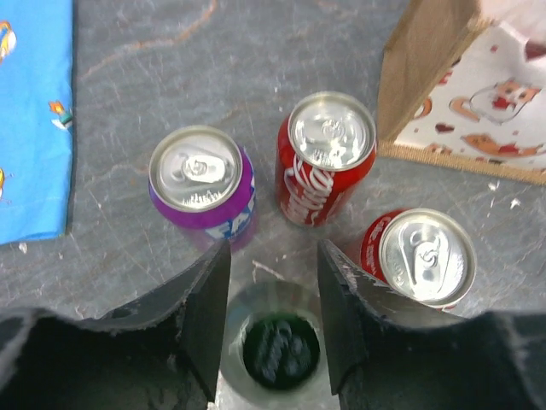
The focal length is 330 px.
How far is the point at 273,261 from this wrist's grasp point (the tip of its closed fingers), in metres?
0.14

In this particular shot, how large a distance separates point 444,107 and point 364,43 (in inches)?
6.28

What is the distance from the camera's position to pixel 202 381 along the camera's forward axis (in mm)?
94

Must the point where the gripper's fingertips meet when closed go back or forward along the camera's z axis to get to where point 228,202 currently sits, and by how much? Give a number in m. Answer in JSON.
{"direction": "forward", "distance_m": 0.042}

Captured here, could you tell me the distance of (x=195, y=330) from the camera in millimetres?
86

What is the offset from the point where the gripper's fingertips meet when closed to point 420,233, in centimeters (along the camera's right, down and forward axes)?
(8.1, -0.3, 3.5)

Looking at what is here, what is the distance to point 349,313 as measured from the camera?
8.5cm

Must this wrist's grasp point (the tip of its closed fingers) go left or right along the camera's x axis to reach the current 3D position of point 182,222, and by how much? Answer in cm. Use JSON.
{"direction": "left", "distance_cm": 5.3}

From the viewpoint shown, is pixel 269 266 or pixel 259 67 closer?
pixel 269 266

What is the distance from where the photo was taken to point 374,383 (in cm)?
6.6

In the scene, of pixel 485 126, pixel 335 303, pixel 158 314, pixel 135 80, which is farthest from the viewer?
pixel 135 80

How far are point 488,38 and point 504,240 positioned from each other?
193 millimetres

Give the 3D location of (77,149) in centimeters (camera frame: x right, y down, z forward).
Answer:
(-19.3, -5.3, 31.7)

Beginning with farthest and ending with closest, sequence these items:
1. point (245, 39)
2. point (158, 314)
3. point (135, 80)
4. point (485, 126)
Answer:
point (245, 39)
point (135, 80)
point (485, 126)
point (158, 314)

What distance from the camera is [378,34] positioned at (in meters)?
0.38

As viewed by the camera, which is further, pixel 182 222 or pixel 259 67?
pixel 259 67

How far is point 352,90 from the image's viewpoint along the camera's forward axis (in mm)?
350

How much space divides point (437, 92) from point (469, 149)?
0.282 ft

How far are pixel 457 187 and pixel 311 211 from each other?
164 millimetres

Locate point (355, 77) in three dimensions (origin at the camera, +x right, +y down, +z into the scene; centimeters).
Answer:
(8.3, -13.6, 35.6)

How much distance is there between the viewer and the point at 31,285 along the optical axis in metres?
0.28

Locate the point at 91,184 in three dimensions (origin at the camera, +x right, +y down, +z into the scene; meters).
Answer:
(-0.173, -0.019, 0.307)

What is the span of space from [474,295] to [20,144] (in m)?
0.43

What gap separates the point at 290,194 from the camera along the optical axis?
0.779ft

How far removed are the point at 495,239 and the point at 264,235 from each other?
0.694ft

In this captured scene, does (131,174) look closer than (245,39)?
Yes

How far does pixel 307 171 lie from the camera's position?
200 mm
